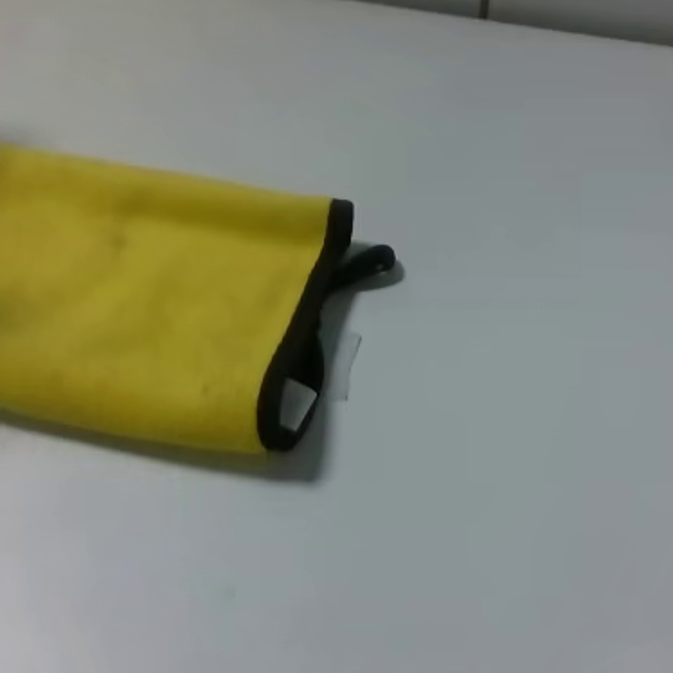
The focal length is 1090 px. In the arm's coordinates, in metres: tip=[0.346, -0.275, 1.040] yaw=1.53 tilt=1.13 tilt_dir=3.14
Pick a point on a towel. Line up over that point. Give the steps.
Towel: pixel (63, 305)
Going straight down, the gripper lands: below the image
Offset right in the image ≈ -0.143 m
Offset up in the image ≈ 0.297 m
Image right, in the arm's axes = (cos(yaw), sin(yaw)) = (cos(1.53), sin(1.53)) = (0.041, 0.999)
Image up, in the arm's axes = (-sin(yaw), cos(yaw)) = (-0.999, 0.041)
Move = offset right * image right + offset up * image up = -0.143 * (0.041, 0.999) + 0.297 * (-0.999, 0.041) = (-0.303, -0.131) m
Goal = tip + move = (0.346, -0.275) + (-0.303, -0.131) = (0.043, -0.406) m
Length of the move = sqrt((-0.303)^2 + (-0.131)^2) = 0.330 m
Lined up before the move (within 0.02 m)? 0.330 >= 0.02, so no
